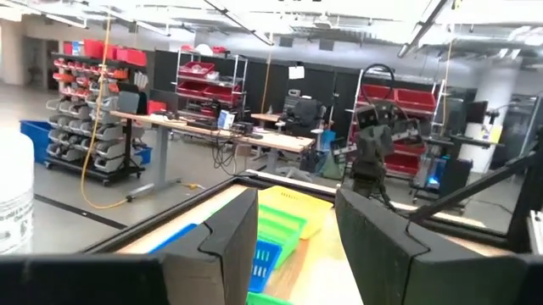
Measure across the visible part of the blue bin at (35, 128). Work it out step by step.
Physical span ~ 45.9 cm
Opposite edges: (35, 121), (35, 162)
Span in the image = 162 - 121 = 41 px
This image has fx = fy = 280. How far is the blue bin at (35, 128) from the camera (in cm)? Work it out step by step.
Distance from the camera = focal length * physical span / span in the image = 280 * 45.9 / 41 = 313.5 cm
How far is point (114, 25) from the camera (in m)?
4.95
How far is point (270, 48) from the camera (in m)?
4.83
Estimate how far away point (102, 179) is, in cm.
272.2
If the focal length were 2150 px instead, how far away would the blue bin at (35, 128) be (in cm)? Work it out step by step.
Distance from the camera = focal length * physical span / span in the image = 2150 * 45.9 / 41 = 2407.0 cm
